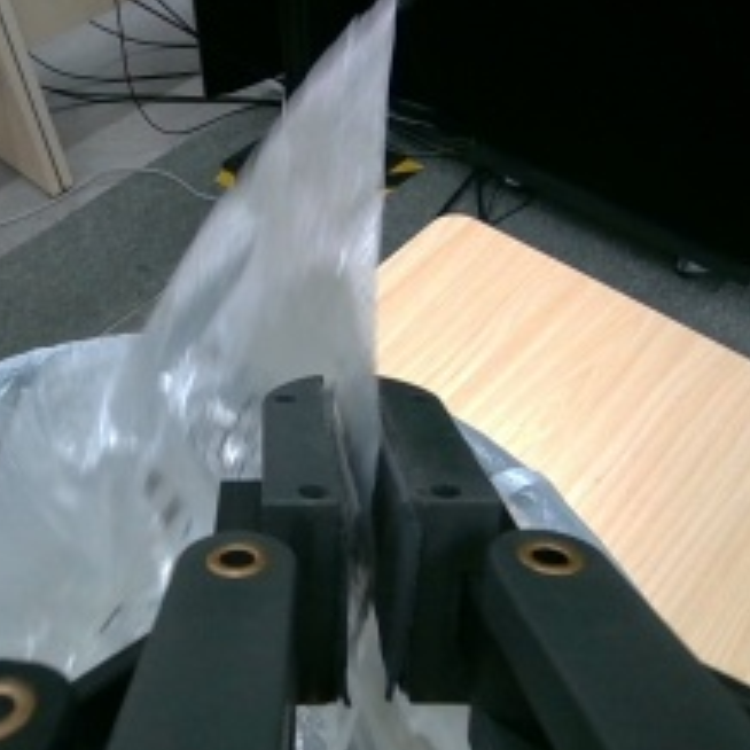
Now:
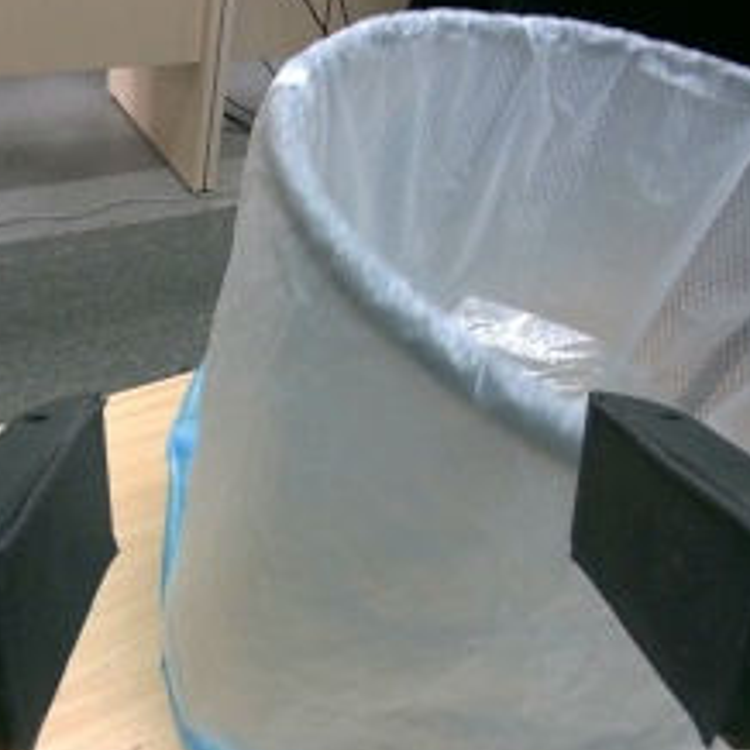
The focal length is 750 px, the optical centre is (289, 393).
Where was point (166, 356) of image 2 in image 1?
hidden
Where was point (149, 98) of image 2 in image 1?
out of view
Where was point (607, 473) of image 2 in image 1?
on the gripper
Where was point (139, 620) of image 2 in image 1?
out of view
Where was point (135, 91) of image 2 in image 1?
out of view
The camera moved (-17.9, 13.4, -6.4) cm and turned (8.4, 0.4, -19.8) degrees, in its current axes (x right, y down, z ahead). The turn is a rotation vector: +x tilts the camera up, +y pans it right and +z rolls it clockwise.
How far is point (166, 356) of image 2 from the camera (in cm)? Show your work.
In image 1: hidden, so can't triangulate
Estimated depth ≈ 146.0 cm
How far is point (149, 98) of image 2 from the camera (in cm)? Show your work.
In image 1: out of view, so can't triangulate
Estimated depth ≈ 195.2 cm
